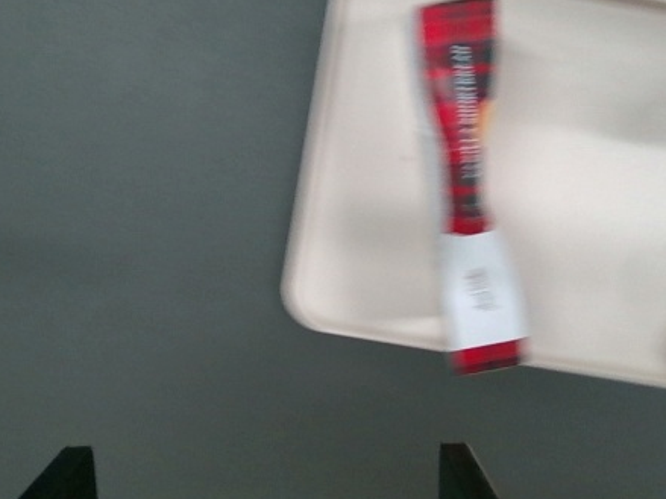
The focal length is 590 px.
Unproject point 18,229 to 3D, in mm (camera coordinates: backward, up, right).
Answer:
(-430, 15, -236)

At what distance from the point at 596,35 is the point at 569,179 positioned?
0.317 feet

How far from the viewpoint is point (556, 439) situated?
1.587 ft

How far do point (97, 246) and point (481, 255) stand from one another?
0.916 ft

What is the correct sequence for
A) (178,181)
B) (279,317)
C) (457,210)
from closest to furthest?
(457,210) < (178,181) < (279,317)

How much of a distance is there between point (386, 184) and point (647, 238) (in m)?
0.195

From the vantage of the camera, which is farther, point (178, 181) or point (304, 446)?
point (304, 446)

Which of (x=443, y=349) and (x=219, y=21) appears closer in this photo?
(x=219, y=21)

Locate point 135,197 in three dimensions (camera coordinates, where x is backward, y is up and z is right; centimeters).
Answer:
(-42.6, 3.8, -14.5)

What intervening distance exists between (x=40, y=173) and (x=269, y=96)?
0.177 metres

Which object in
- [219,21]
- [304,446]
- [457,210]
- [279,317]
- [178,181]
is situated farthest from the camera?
[304,446]

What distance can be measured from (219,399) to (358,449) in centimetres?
12.2

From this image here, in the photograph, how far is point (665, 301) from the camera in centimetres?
45.1

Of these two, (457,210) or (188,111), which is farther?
(188,111)

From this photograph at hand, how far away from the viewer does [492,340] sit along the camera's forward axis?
1.140 ft

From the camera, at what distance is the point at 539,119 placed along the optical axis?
1.361 feet

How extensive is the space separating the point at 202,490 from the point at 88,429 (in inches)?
4.27

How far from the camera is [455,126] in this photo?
0.314 meters

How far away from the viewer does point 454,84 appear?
1.014 feet

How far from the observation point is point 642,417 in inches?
18.88

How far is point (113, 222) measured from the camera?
0.430 metres

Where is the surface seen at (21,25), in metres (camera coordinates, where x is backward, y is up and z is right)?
(-0.393, 0.154, -0.213)

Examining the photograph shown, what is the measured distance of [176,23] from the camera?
39.5 centimetres
